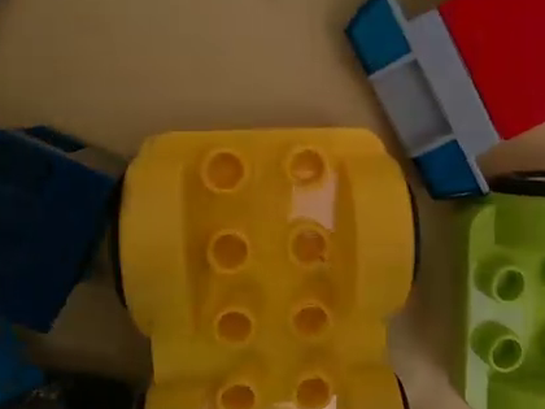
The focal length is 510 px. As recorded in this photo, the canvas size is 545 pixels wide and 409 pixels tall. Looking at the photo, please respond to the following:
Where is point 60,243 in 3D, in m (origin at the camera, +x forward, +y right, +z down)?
(0.094, -0.038, 0.007)

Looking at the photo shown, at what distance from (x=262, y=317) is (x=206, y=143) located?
37 millimetres

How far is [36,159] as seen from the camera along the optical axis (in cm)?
9.4

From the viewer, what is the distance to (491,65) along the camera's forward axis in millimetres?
109

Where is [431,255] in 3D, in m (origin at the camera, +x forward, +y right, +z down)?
(0.133, 0.043, 0.014)

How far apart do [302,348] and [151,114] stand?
64 mm

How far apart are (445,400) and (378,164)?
0.08 meters

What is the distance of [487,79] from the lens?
0.359 ft

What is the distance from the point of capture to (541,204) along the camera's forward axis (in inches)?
4.29

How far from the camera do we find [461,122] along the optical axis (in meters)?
0.11

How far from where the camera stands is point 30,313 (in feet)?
0.31

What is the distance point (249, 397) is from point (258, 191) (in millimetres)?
42

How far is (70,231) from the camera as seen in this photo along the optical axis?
9.5 centimetres

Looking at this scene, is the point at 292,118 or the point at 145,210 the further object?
the point at 292,118

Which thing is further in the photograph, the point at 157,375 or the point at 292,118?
the point at 292,118

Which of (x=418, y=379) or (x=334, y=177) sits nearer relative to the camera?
(x=334, y=177)

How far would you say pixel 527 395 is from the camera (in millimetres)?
111

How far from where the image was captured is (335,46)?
0.405ft

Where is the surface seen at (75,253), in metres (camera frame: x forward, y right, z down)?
(0.095, -0.036, 0.009)
